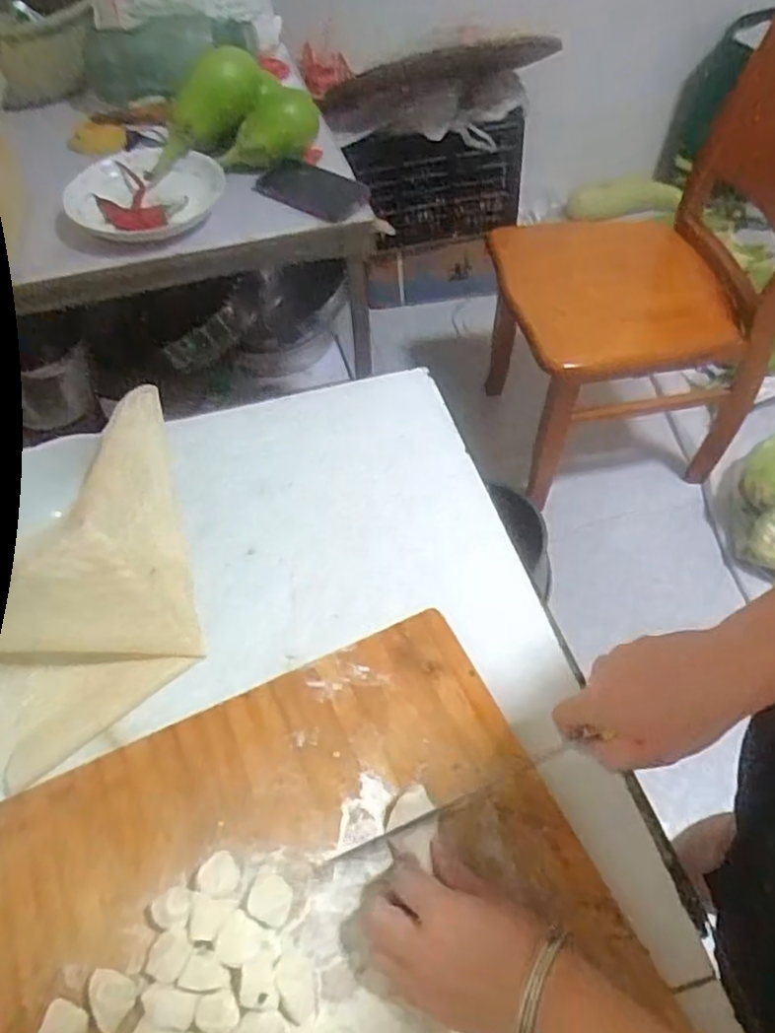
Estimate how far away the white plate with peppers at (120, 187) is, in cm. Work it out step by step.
Endpoints: (62, 194), (223, 193)
Physical span ≈ 20.4 cm
Span in the image = √((223 - 62)² + (194 - 193)²) = 161 px
Focal length ≈ 690 px
Distance from the camera = focal length · physical span / span in the image = 690 · 20.4 / 161 = 87.4 cm
